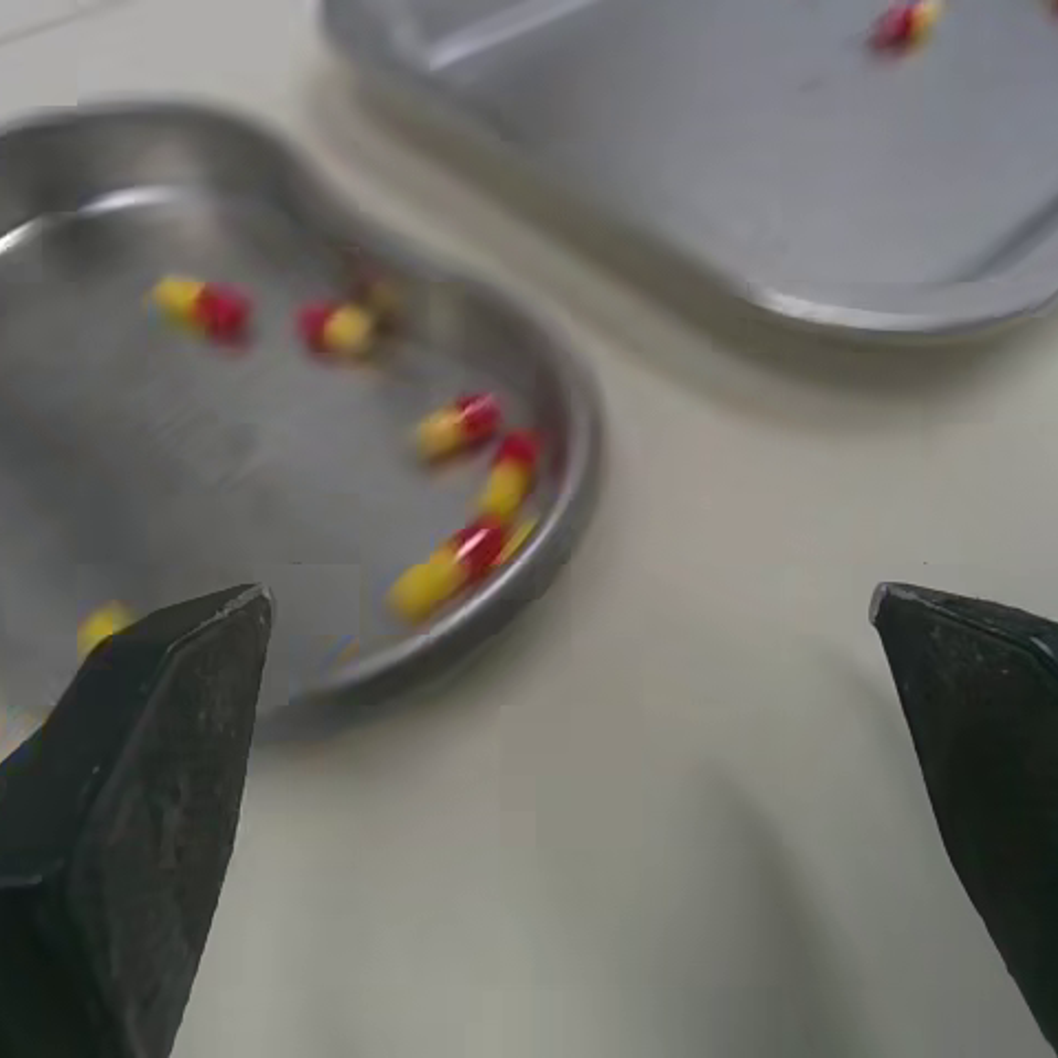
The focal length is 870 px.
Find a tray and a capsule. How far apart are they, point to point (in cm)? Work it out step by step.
Tray: at (51, 457), depth ≈ 17.3 cm
Capsule: at (468, 556), depth ≈ 14.8 cm
Gap across the image ≈ 8.7 cm
Depth gap = 17.3 − 14.8 = 2.5 cm
Distance = √(gap across the image² + depth gap²) = √(8.7² + 2.5²) = 9.1 cm
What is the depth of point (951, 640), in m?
0.087
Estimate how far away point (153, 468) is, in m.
0.171
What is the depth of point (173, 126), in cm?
20.3
